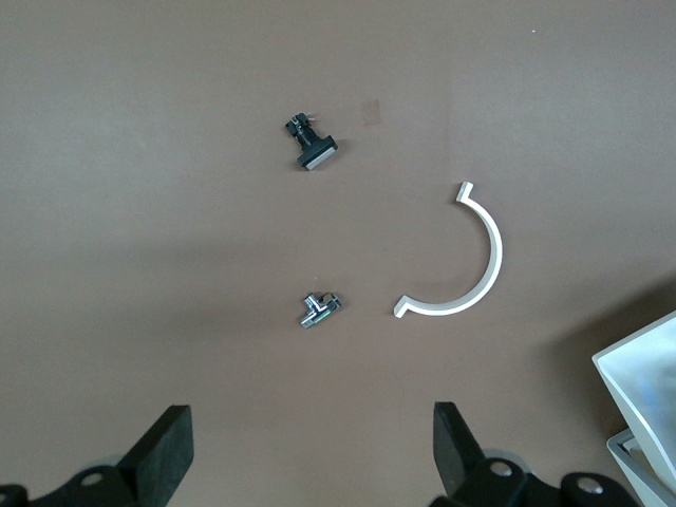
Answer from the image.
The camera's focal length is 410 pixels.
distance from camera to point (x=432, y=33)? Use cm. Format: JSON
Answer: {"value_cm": 49.2}
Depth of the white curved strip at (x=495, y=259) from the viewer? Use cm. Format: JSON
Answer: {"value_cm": 52.5}
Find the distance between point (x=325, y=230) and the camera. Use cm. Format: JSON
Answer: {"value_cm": 54.1}
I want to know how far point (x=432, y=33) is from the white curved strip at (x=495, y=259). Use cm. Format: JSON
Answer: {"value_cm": 29.0}
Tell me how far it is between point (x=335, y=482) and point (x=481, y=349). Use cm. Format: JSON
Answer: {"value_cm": 29.6}
